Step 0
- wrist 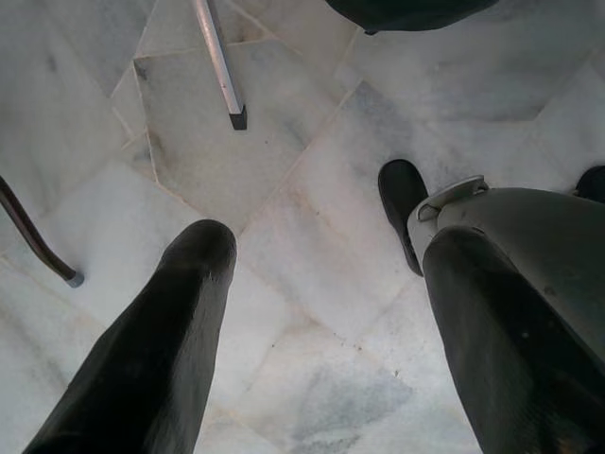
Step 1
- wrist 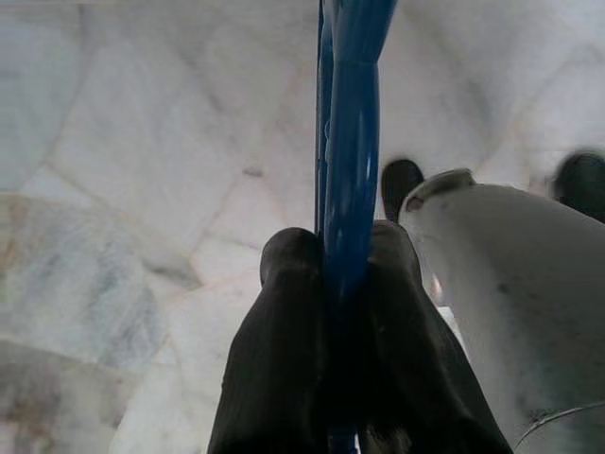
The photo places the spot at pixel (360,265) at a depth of 6.9 centimeters.
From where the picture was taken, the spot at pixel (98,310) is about 75.0 centimeters away.
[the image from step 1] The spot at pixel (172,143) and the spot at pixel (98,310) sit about 37.3 centimeters from each other.
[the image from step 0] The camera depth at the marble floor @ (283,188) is 61.8 centimeters.
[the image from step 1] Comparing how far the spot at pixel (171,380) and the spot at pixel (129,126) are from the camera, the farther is the spot at pixel (171,380).
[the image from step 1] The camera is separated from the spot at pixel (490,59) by 54.6 centimeters.
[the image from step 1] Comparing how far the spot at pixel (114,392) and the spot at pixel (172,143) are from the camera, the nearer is the spot at pixel (172,143).
